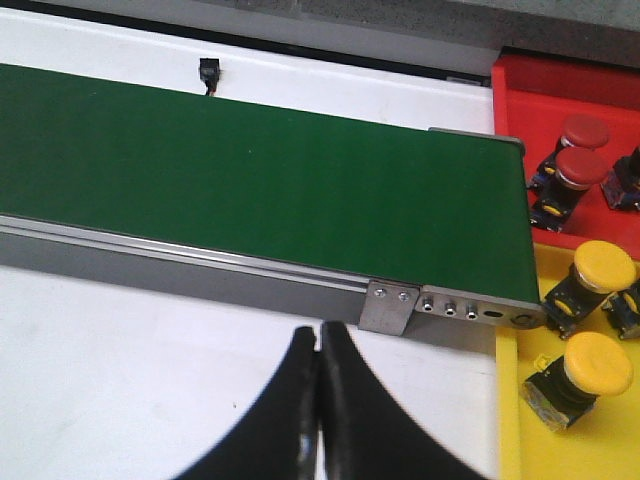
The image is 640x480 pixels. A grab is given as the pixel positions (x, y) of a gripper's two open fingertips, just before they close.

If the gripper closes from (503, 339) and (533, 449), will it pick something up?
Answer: No

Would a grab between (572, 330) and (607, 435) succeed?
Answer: Yes

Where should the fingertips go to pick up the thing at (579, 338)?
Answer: [[541, 340], [616, 421]]

